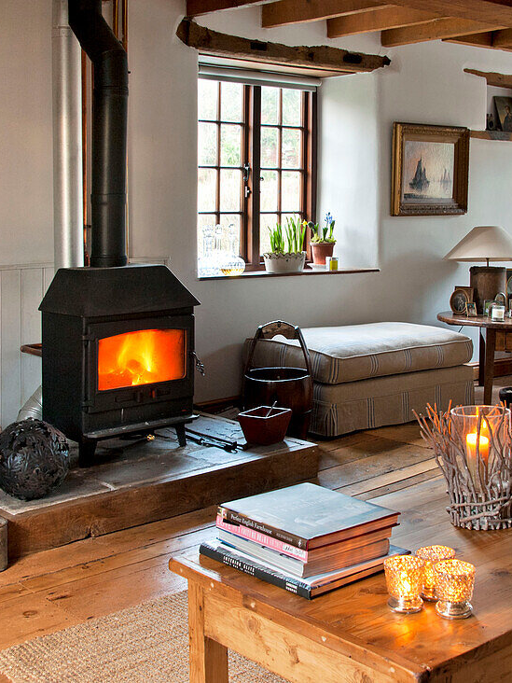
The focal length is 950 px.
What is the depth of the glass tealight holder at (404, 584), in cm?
164.2
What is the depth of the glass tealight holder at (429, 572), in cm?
167.2
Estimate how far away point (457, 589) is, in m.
1.618
